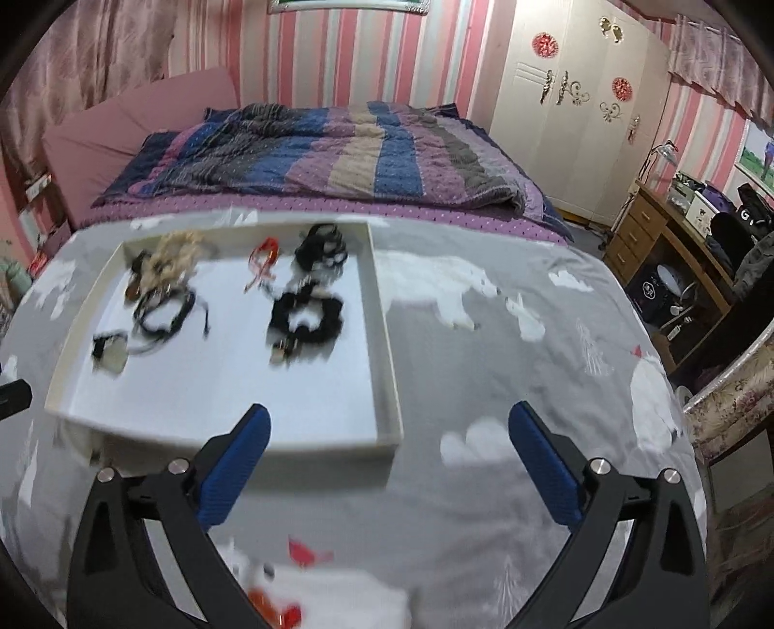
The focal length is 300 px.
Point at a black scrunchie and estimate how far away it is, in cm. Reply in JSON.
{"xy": [291, 302], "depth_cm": 26.2}
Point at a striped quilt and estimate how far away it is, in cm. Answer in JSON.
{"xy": [375, 151], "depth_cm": 114.8}
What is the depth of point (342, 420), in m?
0.21
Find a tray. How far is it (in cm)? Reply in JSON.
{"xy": [186, 392], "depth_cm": 20.0}
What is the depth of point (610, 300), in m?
0.34
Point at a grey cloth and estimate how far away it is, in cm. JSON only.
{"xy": [450, 523], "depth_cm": 16.7}
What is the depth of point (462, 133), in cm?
160.9
